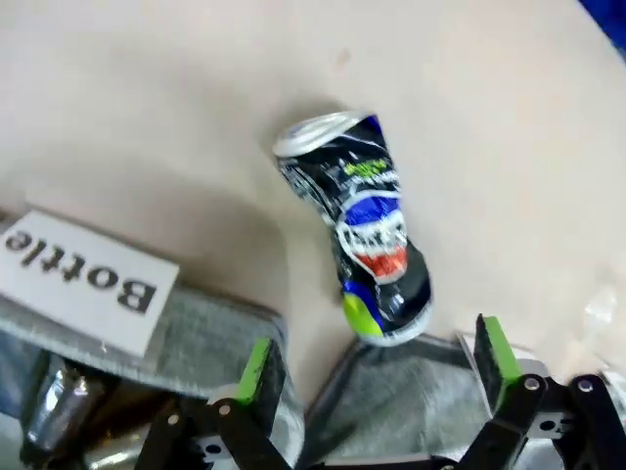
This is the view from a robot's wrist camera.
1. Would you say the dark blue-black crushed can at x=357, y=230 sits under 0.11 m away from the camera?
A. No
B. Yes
A
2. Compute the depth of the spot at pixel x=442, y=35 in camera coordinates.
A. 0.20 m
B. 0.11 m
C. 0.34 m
A
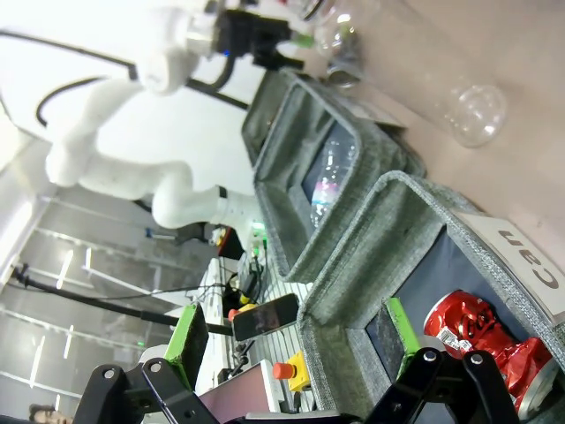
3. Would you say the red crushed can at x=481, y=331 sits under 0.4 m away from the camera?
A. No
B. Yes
B
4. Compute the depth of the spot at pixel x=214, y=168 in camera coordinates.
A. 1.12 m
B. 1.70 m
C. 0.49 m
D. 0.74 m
B
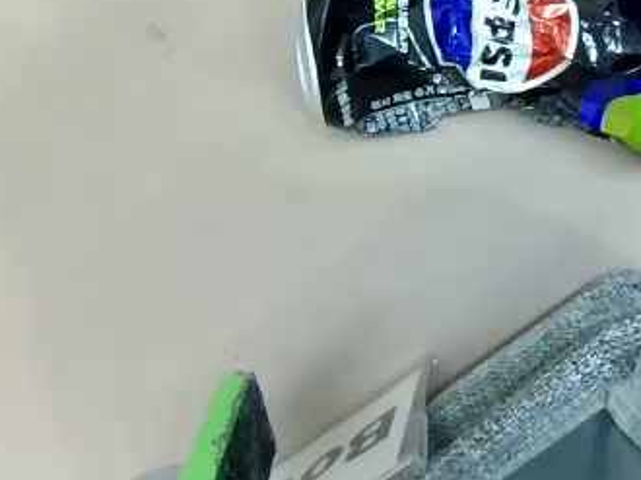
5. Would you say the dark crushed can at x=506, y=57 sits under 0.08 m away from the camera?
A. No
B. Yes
A
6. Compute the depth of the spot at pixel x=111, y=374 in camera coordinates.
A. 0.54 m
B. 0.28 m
B
